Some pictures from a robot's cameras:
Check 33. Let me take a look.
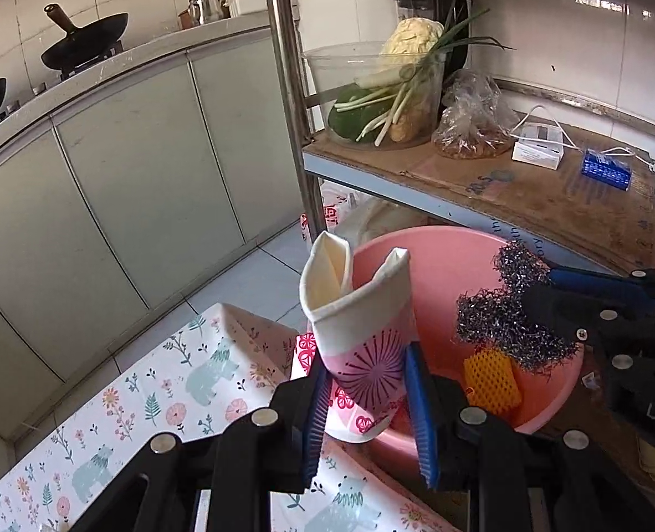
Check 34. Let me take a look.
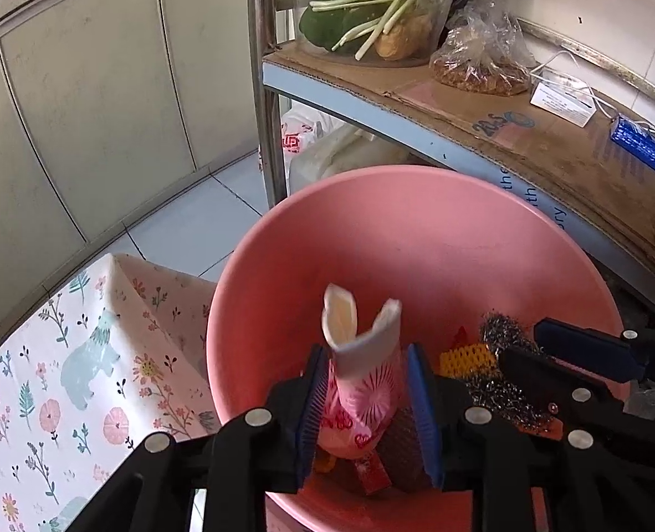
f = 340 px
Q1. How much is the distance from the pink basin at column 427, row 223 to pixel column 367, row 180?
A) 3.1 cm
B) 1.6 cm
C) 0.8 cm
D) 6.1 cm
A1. D

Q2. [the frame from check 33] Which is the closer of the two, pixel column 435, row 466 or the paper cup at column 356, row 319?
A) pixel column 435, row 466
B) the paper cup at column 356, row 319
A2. A

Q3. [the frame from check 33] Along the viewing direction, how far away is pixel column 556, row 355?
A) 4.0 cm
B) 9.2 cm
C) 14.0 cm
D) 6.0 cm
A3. C

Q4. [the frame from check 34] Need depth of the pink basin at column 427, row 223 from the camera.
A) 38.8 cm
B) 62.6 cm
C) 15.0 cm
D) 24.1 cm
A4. D

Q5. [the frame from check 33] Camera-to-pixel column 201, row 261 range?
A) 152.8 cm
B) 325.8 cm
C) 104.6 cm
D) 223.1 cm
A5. C

